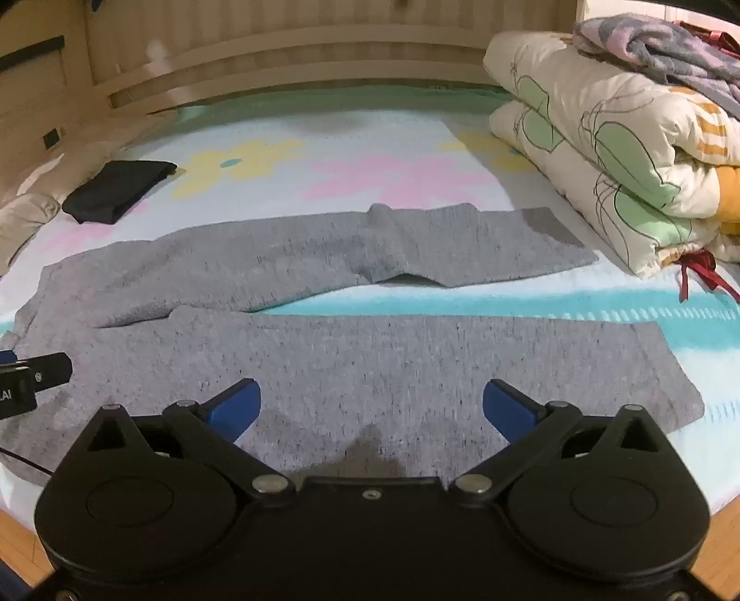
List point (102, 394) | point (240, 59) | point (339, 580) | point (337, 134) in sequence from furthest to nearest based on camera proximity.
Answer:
1. point (240, 59)
2. point (337, 134)
3. point (102, 394)
4. point (339, 580)

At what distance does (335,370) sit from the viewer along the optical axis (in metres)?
0.277

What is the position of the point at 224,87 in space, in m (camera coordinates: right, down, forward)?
(-0.523, -0.766, 0.930)

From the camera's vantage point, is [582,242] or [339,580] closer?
[339,580]

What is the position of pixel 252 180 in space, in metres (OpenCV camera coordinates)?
(-0.210, -0.221, 0.536)

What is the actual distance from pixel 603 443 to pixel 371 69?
117.3 centimetres

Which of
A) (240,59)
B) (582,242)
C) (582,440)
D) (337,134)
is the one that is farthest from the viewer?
(240,59)

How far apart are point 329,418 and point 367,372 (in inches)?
1.96

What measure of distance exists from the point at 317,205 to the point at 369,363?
0.886ft

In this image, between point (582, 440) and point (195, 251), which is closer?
point (582, 440)

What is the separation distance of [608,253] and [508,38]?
454mm

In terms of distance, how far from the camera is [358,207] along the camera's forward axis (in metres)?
0.452

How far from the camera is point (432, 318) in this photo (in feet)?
1.011

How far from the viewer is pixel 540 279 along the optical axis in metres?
0.342

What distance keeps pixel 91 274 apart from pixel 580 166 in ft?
2.281

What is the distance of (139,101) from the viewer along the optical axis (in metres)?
0.904

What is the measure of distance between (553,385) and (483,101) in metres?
0.978

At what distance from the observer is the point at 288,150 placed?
631 mm

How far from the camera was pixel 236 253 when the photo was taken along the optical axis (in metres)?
0.392

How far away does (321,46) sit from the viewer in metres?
0.868

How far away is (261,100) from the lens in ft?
3.063

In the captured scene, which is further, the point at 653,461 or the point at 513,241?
the point at 513,241

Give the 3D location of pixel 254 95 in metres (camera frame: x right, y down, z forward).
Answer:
(-0.413, -0.730, 0.963)
